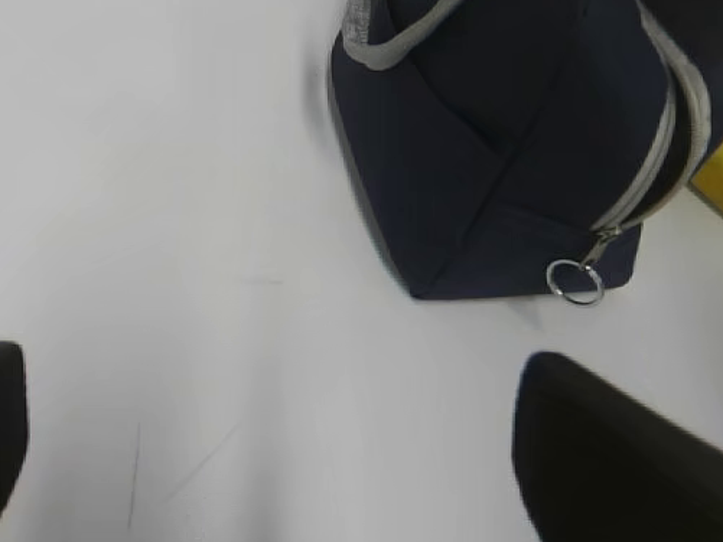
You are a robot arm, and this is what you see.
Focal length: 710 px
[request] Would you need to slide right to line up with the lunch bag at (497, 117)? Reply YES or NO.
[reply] YES
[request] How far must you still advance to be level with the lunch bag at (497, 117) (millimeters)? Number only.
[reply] 230
